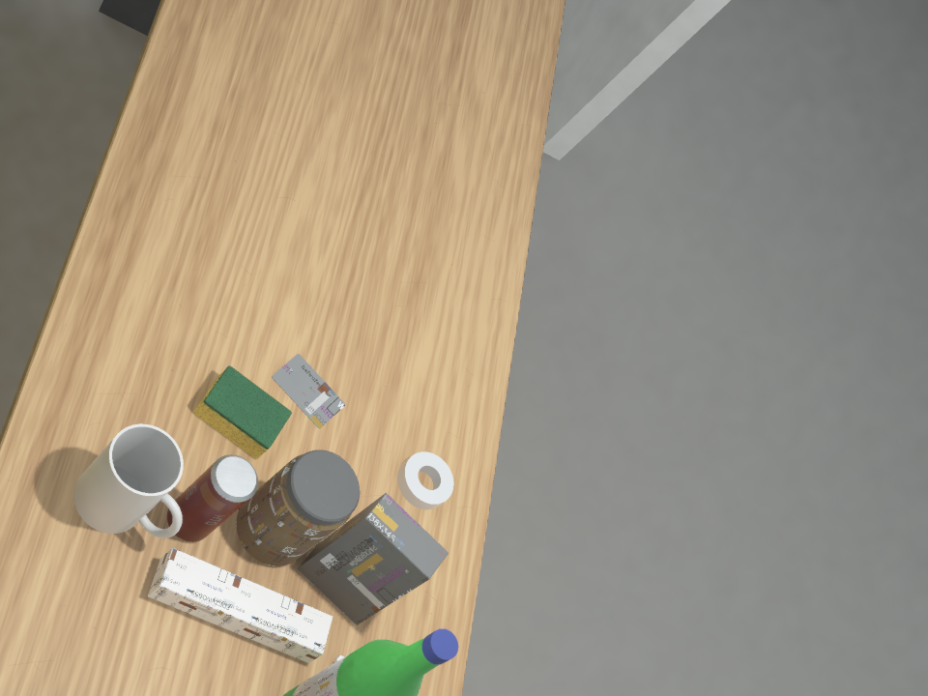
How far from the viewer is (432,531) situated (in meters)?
1.829

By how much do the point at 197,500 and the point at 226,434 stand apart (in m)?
0.158

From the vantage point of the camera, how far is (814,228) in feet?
12.379

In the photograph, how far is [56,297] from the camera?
1.701 m

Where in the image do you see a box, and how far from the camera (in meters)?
(373, 560), 1.622 meters

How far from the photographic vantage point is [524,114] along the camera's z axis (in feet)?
7.355

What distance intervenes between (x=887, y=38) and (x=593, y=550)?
84.17 inches

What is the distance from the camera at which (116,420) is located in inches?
65.88

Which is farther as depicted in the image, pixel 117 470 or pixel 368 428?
pixel 368 428

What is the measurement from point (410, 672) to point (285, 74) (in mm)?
918

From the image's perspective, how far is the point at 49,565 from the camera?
5.122 ft

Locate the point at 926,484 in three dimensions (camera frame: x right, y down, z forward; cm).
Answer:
(109.5, 32.4, 356.5)

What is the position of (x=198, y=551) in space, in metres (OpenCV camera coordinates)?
(-0.292, 0.224, 1.656)

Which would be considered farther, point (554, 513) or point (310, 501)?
point (554, 513)

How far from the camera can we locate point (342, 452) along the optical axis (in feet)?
5.941

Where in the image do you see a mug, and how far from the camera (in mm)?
[140,470], 1633 mm

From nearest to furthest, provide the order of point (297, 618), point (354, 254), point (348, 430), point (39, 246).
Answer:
point (297, 618)
point (348, 430)
point (354, 254)
point (39, 246)

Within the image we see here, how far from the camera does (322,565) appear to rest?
1679 millimetres

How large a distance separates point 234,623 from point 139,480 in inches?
7.40
